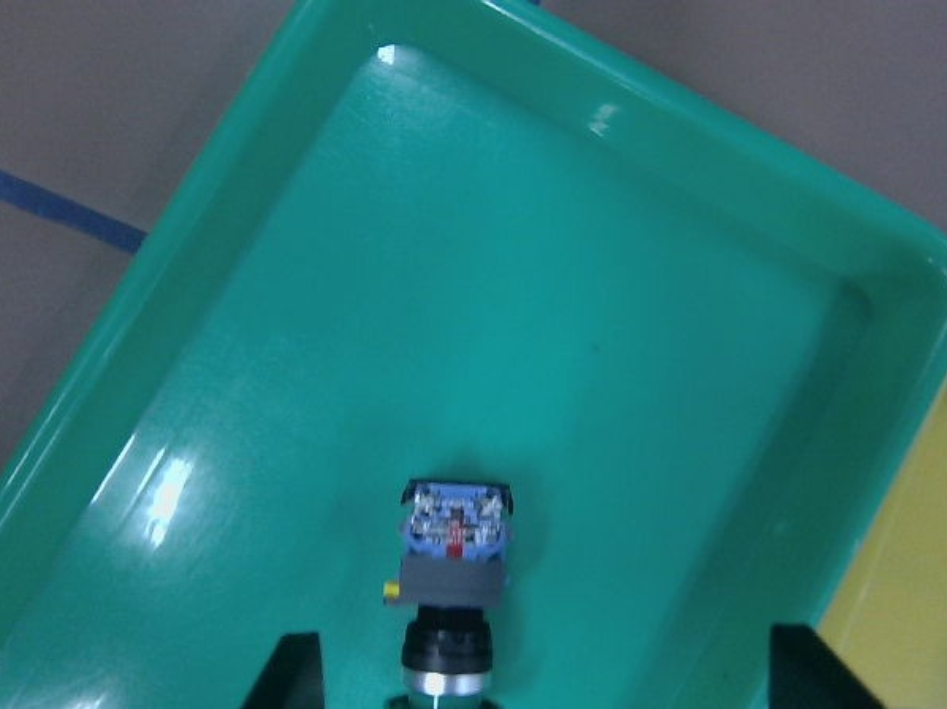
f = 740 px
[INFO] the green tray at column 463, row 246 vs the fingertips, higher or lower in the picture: Higher
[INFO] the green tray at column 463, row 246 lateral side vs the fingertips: Left
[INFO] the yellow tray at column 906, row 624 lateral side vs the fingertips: Right
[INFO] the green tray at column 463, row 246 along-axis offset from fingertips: 11.6 centimeters
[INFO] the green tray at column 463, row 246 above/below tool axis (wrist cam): Up 9.4 centimeters
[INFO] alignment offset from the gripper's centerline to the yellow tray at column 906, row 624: Right 14.1 centimeters, then down 4.3 centimeters
